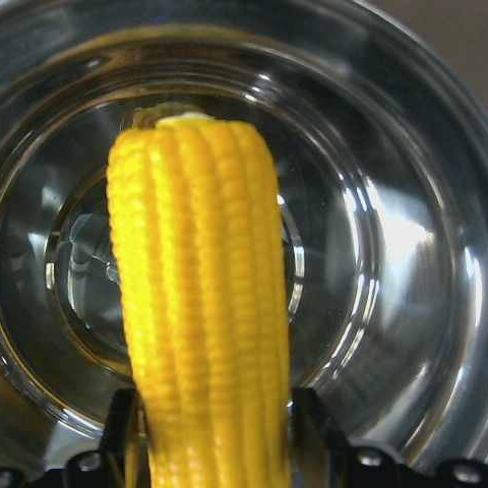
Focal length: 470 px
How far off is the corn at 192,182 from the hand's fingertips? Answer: Around 3.2 in
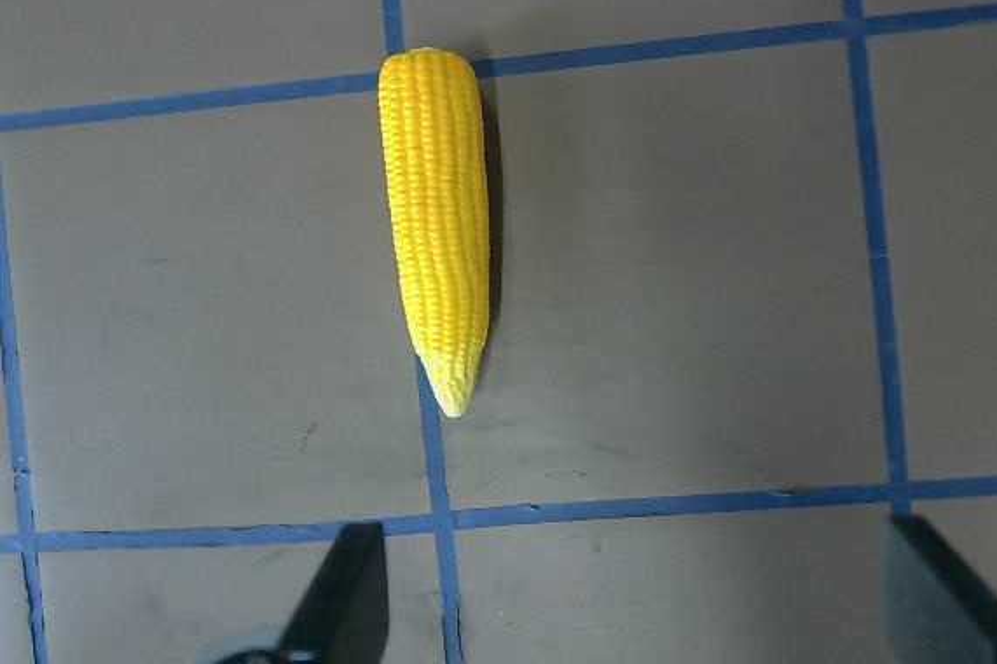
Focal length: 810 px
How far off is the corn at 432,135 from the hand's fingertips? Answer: Around 10.3 in
